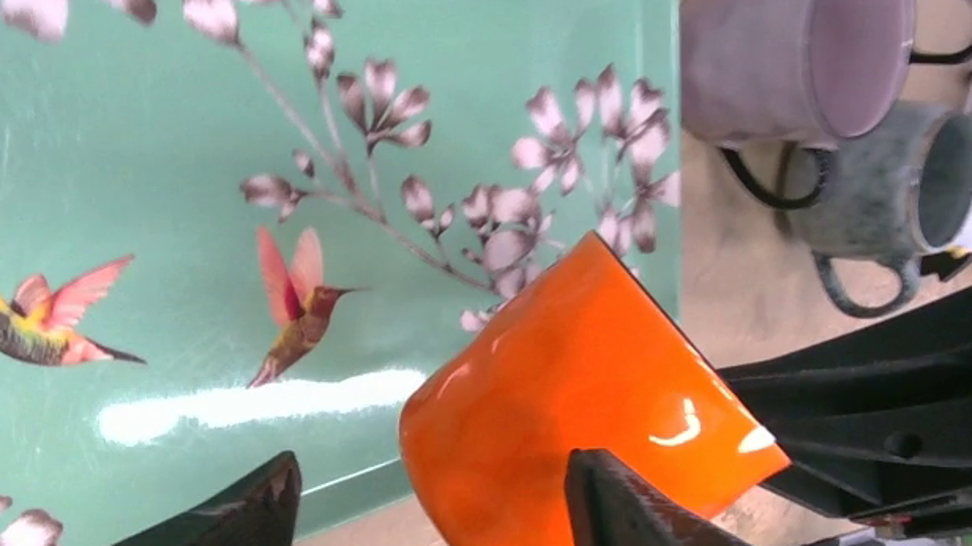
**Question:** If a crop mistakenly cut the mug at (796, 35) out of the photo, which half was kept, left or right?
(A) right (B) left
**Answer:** B

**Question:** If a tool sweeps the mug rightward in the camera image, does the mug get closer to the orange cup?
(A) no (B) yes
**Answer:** A

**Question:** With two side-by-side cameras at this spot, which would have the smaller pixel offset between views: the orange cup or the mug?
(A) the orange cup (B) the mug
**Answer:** B

